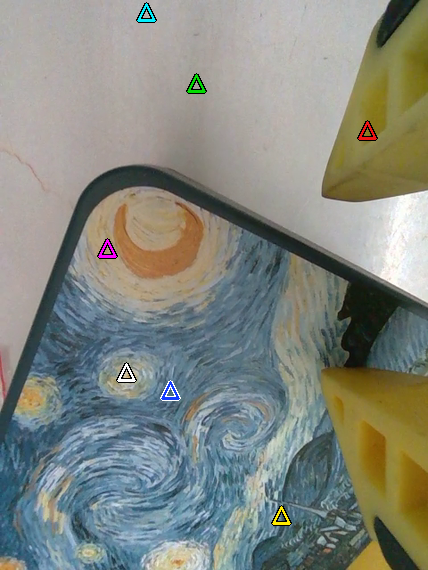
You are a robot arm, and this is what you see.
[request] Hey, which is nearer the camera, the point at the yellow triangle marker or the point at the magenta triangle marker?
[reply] point at the magenta triangle marker
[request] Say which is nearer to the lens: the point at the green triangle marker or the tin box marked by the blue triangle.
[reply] tin box marked by the blue triangle
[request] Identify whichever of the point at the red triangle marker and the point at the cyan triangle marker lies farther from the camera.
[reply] point at the cyan triangle marker
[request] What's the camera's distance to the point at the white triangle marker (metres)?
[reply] 0.090
